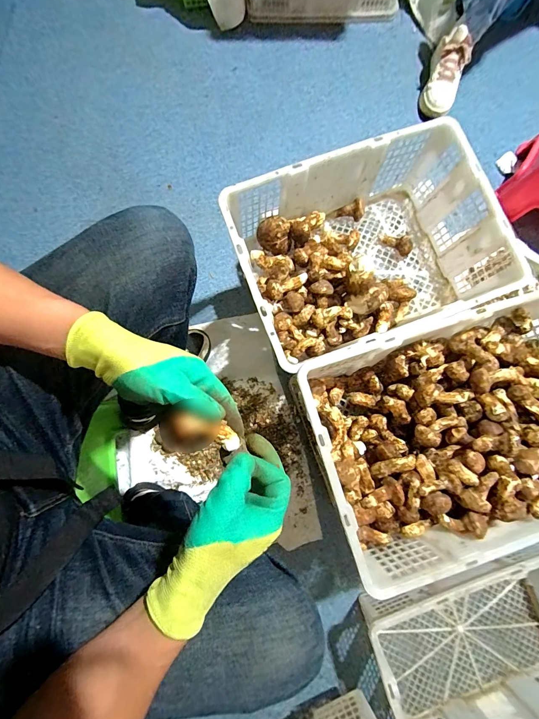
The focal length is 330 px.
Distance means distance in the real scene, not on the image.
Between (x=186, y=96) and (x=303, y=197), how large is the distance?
2.284 ft

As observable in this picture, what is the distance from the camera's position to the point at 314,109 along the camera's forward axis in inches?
43.69

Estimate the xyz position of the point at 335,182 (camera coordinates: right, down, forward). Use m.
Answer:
(0.137, -0.371, 0.724)

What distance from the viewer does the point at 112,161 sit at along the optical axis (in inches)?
39.43

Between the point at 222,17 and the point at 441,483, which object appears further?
the point at 222,17

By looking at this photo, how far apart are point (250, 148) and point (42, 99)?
0.69 m

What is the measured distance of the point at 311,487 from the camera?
2.755 ft

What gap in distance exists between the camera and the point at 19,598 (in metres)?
0.31

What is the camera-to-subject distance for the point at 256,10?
1.18 meters

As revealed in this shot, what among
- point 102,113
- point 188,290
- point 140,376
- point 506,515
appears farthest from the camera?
point 102,113

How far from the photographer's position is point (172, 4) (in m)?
1.17

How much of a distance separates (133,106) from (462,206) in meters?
1.01

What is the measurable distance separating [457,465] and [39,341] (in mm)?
614

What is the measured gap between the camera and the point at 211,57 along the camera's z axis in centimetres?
111.8

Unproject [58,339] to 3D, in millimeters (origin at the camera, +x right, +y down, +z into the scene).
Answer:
(-209, -19, 321)

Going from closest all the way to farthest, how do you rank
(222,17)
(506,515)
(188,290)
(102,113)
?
(188,290)
(506,515)
(102,113)
(222,17)

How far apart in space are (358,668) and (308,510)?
39.1 centimetres

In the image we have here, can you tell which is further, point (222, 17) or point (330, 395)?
point (222, 17)

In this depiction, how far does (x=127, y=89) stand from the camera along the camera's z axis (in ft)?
3.53

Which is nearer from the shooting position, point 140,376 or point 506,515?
point 140,376

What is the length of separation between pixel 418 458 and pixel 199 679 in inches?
18.03

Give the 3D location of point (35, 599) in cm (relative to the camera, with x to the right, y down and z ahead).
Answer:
(-24.5, 25.1, 32.4)

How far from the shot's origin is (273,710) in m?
0.74
